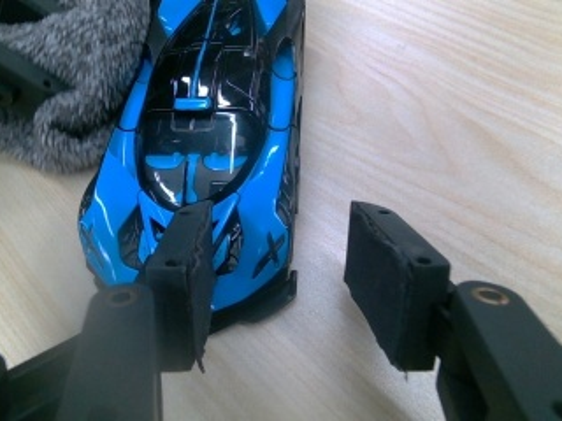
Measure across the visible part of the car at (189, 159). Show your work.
True span ≈ 6.4 cm
Edges: (104, 156), (299, 163)
Apparent span = √((299 - 104)² + (163 - 156)²) = 195 px
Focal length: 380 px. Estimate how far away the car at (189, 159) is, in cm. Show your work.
Depth = focal length · true span / apparent span = 380 · 6.4 / 195 = 12.5 cm
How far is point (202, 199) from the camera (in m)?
0.12
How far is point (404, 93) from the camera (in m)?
0.15
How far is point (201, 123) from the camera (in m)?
0.12
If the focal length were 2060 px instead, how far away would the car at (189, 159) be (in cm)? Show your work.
Depth = focal length · true span / apparent span = 2060 · 6.4 / 195 = 67.6 cm
